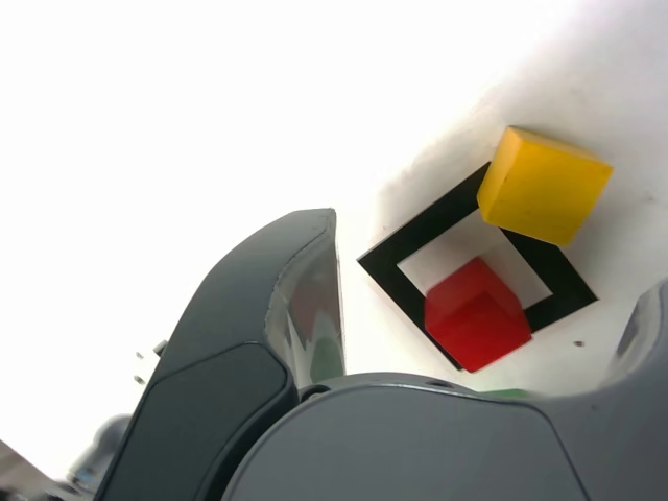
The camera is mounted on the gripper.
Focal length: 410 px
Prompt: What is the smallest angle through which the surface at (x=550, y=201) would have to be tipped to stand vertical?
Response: 88 degrees.

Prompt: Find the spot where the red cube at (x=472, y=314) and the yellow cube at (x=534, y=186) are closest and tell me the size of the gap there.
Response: 1.3 inches.

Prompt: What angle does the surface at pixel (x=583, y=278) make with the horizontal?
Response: 0 degrees.

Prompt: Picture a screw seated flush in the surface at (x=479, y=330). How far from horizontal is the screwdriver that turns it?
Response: 85 degrees.

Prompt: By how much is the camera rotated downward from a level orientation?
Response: 62 degrees.

